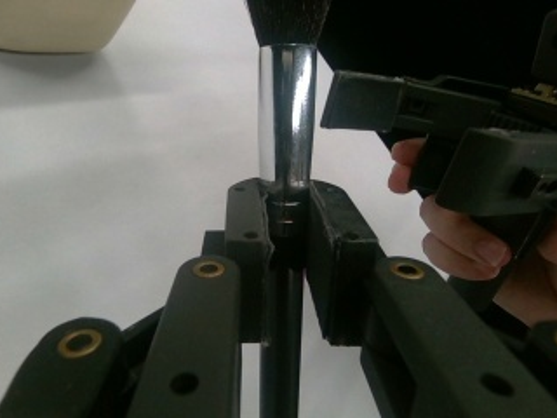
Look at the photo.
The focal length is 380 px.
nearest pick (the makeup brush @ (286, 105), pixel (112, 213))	makeup brush @ (286, 105)
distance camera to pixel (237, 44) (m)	0.34
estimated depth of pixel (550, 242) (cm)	18
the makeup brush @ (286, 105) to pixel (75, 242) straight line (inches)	5
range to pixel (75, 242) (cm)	16
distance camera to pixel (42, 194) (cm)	16
